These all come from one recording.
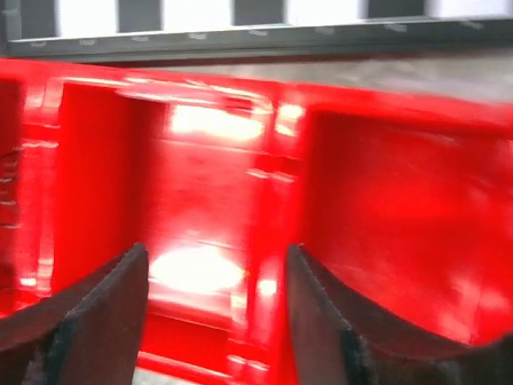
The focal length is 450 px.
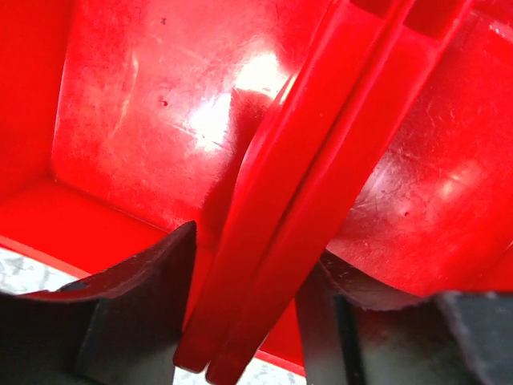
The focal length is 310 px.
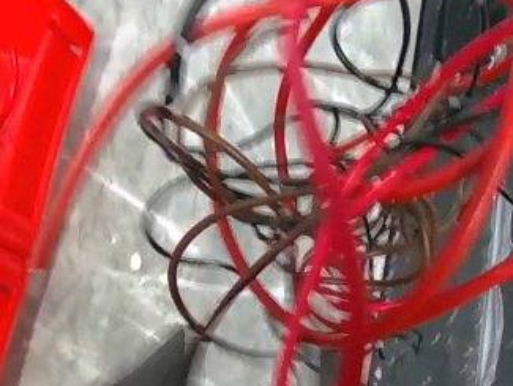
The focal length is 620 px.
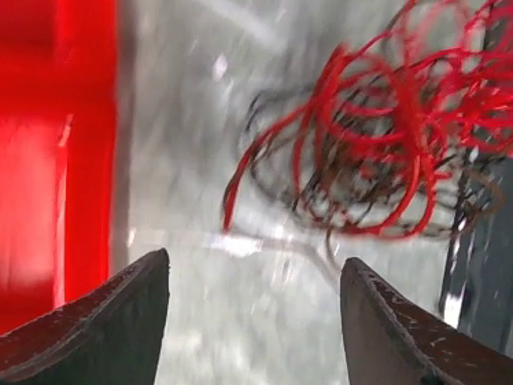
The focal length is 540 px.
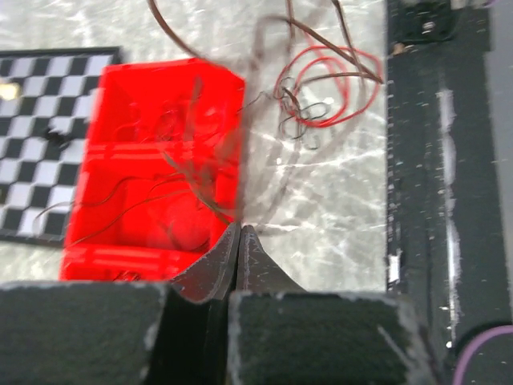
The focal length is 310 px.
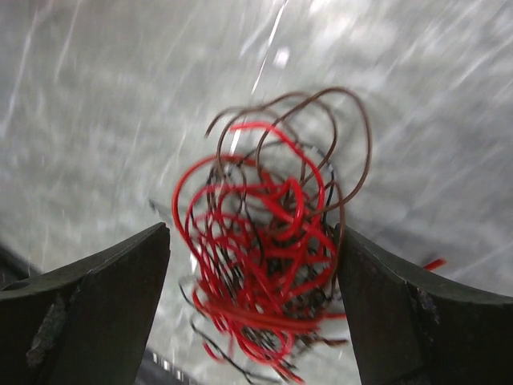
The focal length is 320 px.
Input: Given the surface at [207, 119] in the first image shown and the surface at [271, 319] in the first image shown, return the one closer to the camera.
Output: surface at [271, 319] in the first image shown
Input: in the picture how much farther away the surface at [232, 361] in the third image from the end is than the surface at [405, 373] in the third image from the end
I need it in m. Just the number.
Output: 0.208
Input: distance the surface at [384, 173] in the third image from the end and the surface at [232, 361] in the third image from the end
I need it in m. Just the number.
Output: 0.127
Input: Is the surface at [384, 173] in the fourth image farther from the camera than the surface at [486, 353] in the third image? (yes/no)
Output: No
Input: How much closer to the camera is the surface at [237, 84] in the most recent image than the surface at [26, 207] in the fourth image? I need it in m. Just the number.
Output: 0.086
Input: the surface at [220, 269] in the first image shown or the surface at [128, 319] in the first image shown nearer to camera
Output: surface at [128, 319] in the first image shown
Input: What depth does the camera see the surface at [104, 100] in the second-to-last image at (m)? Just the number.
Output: 0.394
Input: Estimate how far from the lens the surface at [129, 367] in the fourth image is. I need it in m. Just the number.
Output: 0.112
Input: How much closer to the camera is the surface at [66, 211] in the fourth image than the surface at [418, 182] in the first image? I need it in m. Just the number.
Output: 0.044
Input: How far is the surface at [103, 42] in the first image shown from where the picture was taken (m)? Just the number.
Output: 0.268
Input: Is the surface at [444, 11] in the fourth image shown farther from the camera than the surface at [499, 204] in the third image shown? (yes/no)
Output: No
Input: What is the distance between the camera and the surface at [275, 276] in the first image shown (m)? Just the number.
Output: 0.207
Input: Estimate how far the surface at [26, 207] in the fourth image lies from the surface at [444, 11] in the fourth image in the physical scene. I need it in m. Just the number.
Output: 0.226
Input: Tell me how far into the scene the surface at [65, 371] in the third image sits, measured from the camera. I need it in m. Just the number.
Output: 0.289
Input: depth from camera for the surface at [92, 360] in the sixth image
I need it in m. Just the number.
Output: 0.082
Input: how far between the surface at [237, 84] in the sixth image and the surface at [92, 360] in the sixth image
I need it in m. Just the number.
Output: 0.138
